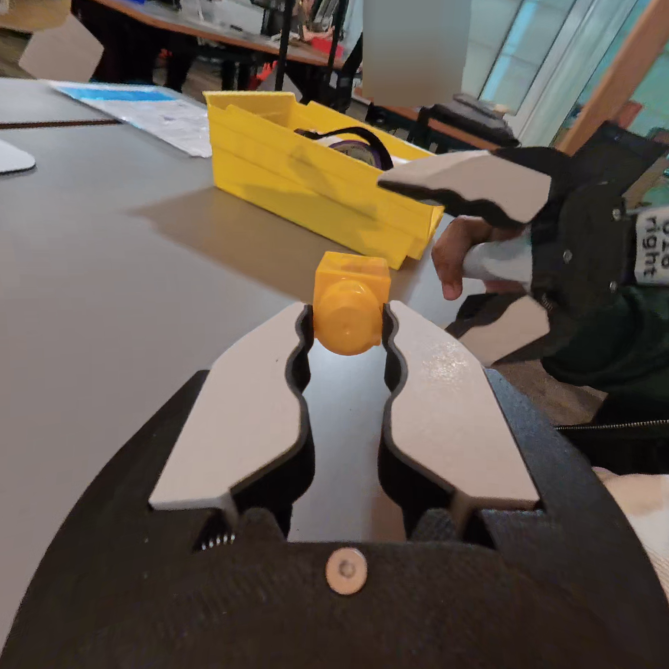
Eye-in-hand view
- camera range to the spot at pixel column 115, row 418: 7.9 inches
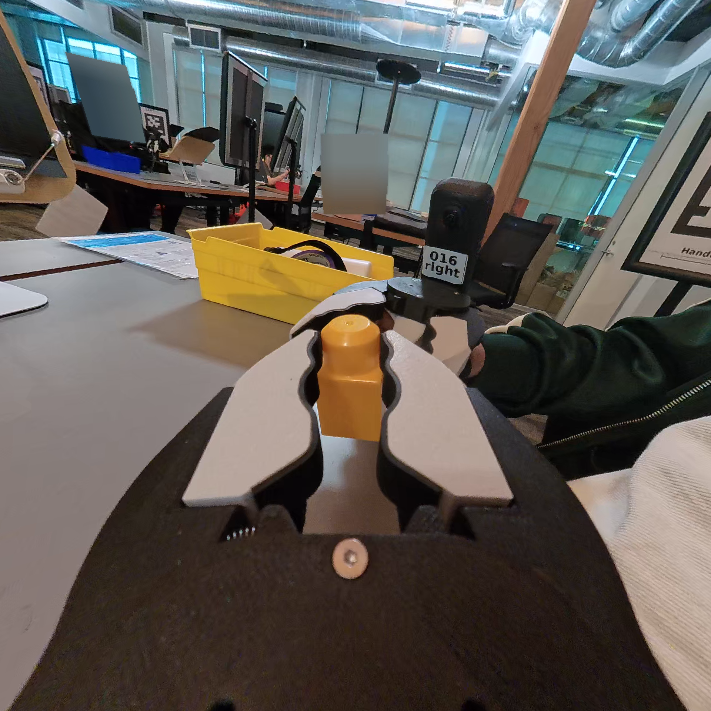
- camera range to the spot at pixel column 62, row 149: 13.0 inches
